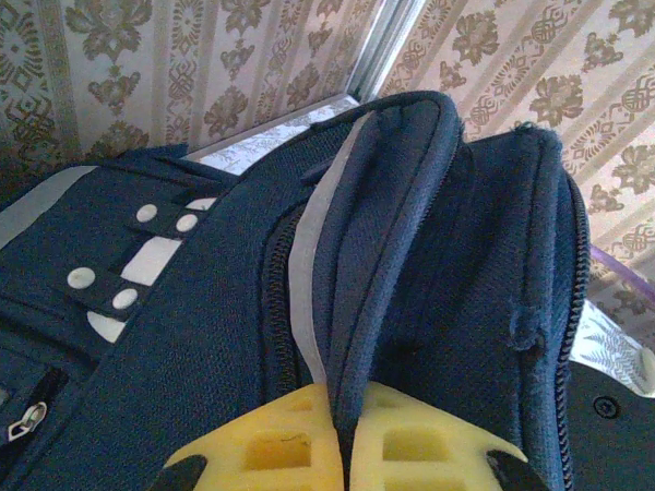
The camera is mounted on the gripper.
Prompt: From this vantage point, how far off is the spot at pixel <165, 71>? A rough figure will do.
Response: 16 in.

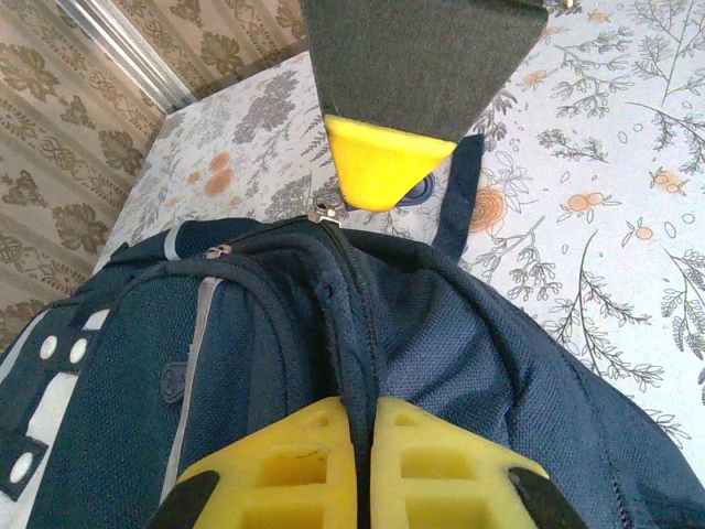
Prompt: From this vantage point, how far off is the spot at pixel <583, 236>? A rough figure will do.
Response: 10 in.

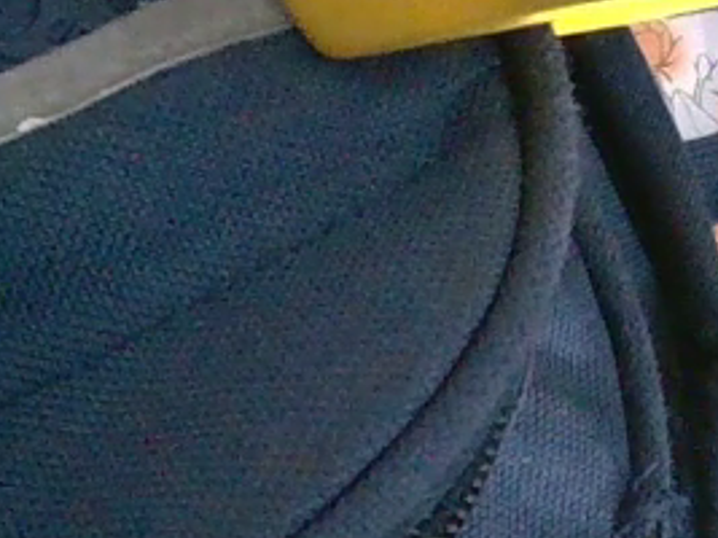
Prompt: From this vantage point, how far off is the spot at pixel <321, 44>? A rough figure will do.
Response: 4 in.

